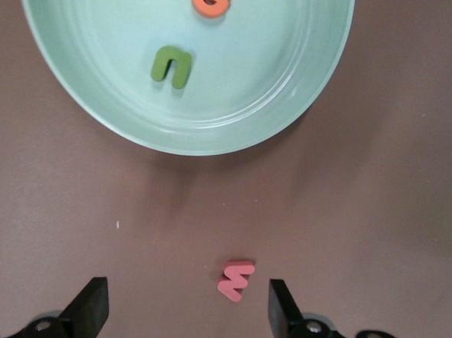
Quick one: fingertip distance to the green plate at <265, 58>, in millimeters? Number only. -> 160
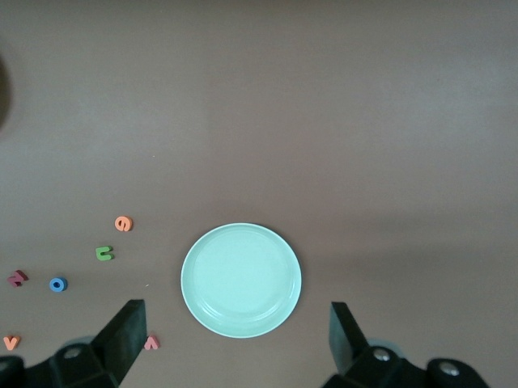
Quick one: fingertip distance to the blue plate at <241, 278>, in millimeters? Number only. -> 377
